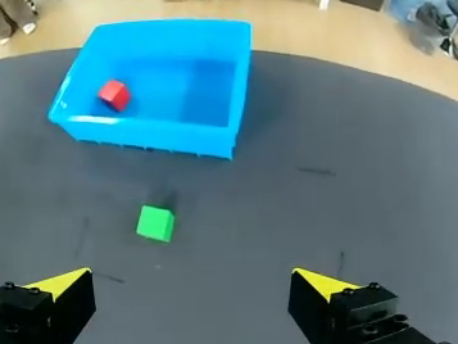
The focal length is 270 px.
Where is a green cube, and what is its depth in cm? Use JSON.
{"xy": [153, 223], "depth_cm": 27.2}
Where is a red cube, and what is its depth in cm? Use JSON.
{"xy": [112, 94], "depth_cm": 33.1}
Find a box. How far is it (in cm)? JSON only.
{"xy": [196, 137], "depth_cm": 27.1}
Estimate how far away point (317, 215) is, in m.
0.28
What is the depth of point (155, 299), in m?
0.27
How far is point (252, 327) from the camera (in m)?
0.25
